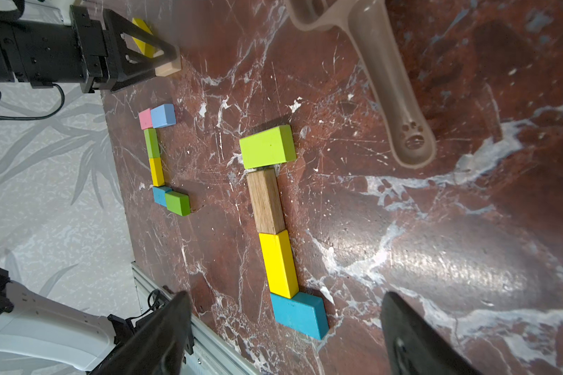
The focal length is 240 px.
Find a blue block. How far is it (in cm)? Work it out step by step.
Position in the image: (298, 313)
Edge pixels: (271, 299), (327, 322)
Size in pixels = √((327 - 271)² + (322 - 299)²) = 61 px
Actual size ≈ 6.1 cm
Distance from the camera = focal length × actual size / size in pixels = 240 × 6.1 / 61 = 24.0 cm
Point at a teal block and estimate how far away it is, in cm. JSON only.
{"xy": [158, 190], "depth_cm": 43.1}
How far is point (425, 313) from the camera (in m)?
0.160
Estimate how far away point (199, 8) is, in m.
0.278
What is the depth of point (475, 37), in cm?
12.0
